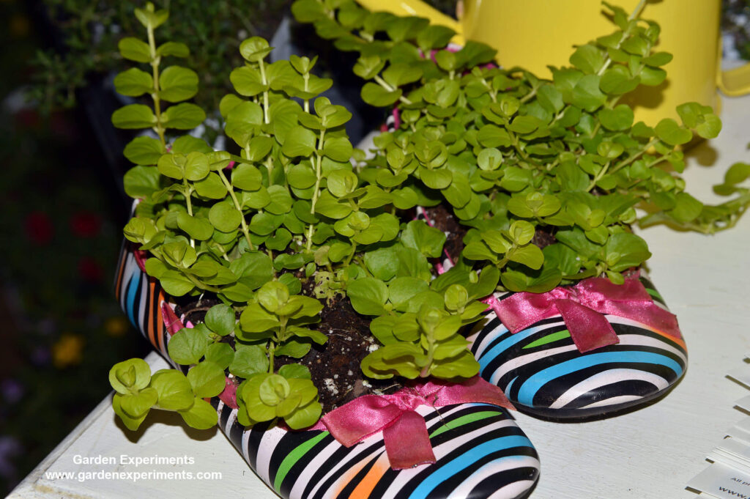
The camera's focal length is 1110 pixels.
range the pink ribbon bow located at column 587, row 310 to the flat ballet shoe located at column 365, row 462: 11.5 cm.
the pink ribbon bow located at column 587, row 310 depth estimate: 45.6 cm.
